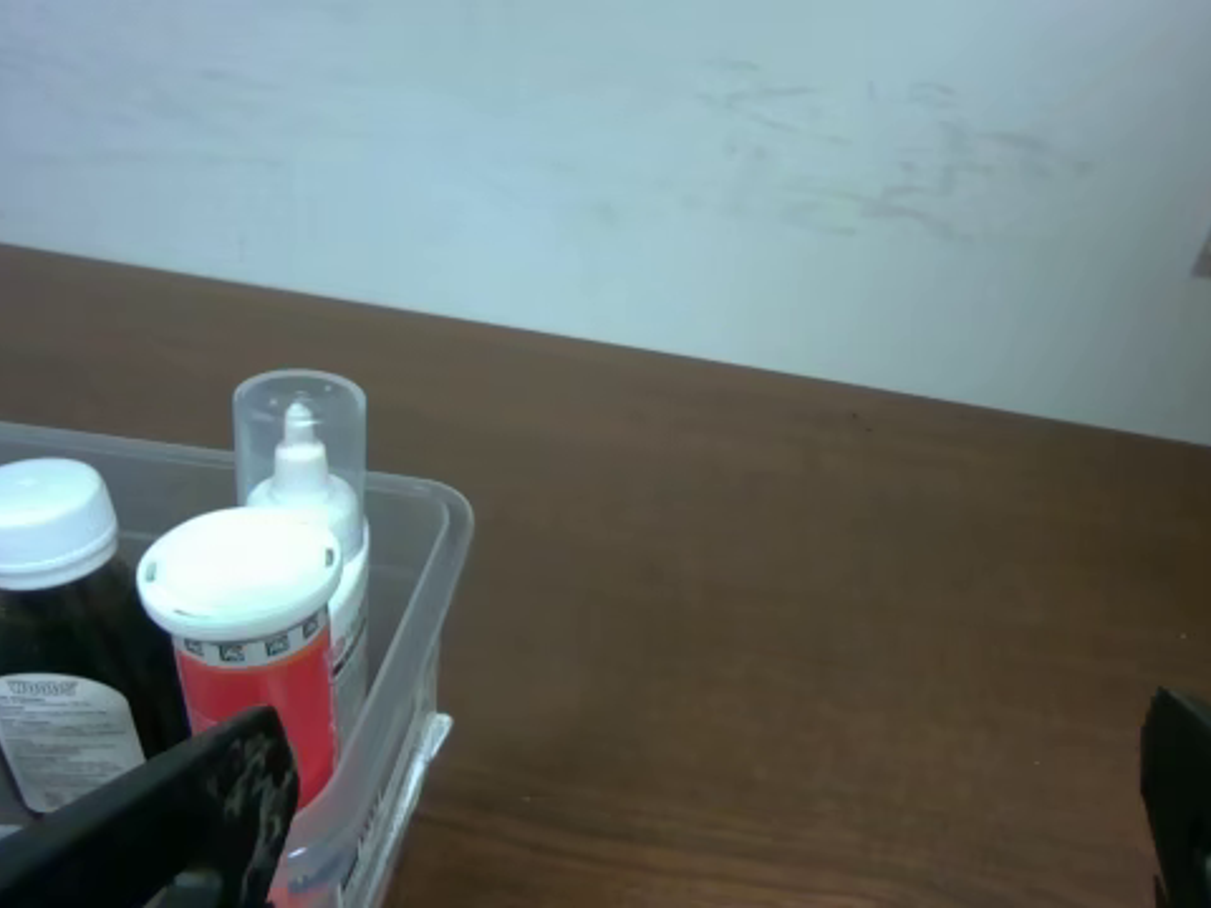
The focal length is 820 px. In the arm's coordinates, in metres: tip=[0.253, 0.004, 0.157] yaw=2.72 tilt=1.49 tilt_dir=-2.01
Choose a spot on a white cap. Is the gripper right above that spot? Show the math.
White cap: at (31, 508)
Going straight down, the gripper lands: below the picture
Offset right in the picture ~ -0.148 m
Offset up in the picture ~ 0.094 m
Picture right, in the arm's axes = (cos(yaw), sin(yaw)) = (cos(2.72), sin(2.72)) = (-0.912, 0.409)
Picture up, in the arm's axes = (-sin(yaw), cos(yaw)) = (-0.409, -0.912)
Move = offset right * picture right + offset up * picture up = -0.148 * (-0.912, 0.409) + 0.094 * (-0.409, -0.912) = (0.097, -0.146) m
New position = tip + move = (0.253, 0.004) + (0.097, -0.146) = (0.350, -0.142) m
Distance to move = sqrt(0.097**2 + (-0.146)**2) = 0.175 m
Lined up (within 0.02 m)? 0.175 >= 0.02, so no
